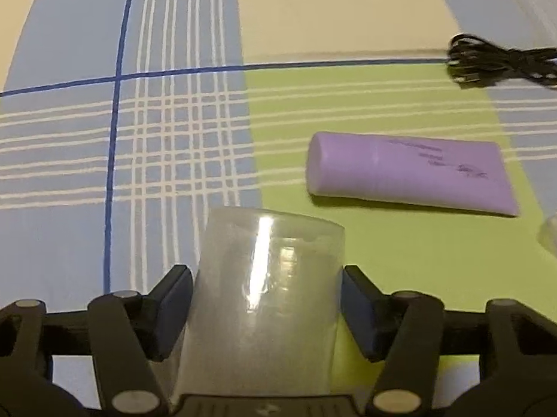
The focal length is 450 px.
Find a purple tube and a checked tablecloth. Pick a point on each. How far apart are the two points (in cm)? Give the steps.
Purple tube: pixel (411, 173), depth ~ 19.0 cm
Checked tablecloth: pixel (183, 25), depth ~ 25.9 cm
Offset across the image ~ 14.4 cm
Depth offset = 25.9 - 19.0 = 6.9 cm
Straight-line distance = sqrt(offset across the image**2 + depth offset**2) = sqrt(14.4**2 + 6.9**2) = 16.0 cm
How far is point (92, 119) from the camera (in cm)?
22.4
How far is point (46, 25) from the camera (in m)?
0.26
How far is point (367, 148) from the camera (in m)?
0.19
